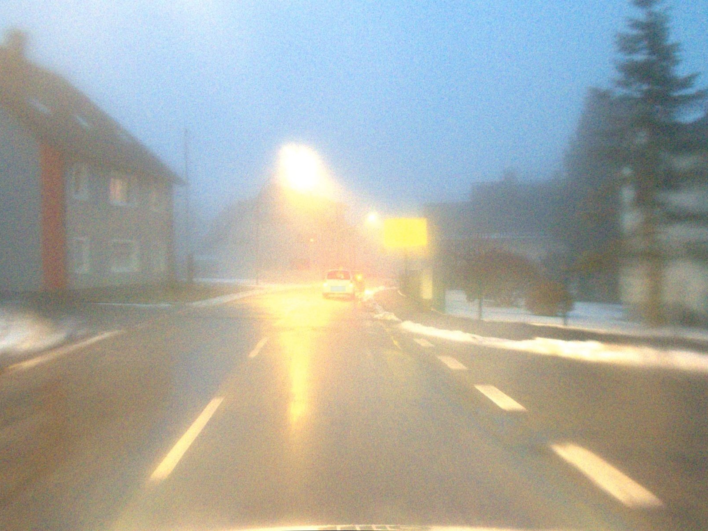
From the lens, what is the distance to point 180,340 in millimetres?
13395

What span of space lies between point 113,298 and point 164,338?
41.3 ft

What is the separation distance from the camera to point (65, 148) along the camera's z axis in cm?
2593

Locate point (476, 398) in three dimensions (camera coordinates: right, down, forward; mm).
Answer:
(1390, 1439, 8133)

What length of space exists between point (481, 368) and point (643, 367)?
2.89 meters

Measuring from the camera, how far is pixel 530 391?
8596 millimetres

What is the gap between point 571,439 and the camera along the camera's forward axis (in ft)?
20.9

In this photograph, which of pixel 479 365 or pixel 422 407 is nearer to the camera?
pixel 422 407

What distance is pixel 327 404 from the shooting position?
7.73 metres

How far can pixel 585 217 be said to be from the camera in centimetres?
1872

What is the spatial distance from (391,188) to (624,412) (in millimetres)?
39820

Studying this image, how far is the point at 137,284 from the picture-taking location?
3290 centimetres

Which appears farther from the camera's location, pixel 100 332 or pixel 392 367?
pixel 392 367

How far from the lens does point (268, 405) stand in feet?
25.2

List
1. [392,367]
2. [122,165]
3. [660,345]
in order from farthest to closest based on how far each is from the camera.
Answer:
[392,367]
[122,165]
[660,345]

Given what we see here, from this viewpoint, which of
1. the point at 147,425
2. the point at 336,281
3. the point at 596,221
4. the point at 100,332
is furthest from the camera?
the point at 336,281

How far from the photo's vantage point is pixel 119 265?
3112 cm

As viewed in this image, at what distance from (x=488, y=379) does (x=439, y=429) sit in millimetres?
2854

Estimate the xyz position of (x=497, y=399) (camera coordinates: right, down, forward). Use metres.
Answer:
(1.64, 1.46, 8.23)

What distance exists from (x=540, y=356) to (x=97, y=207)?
855 inches

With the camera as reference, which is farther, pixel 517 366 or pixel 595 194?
pixel 595 194

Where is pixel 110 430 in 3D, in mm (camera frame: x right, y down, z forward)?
(-2194, 1417, 6411)

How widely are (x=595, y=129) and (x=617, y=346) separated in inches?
323
